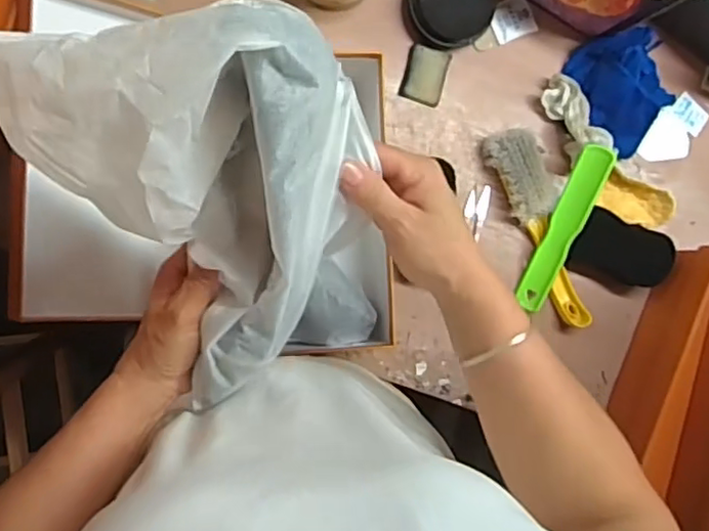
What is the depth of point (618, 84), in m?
0.697
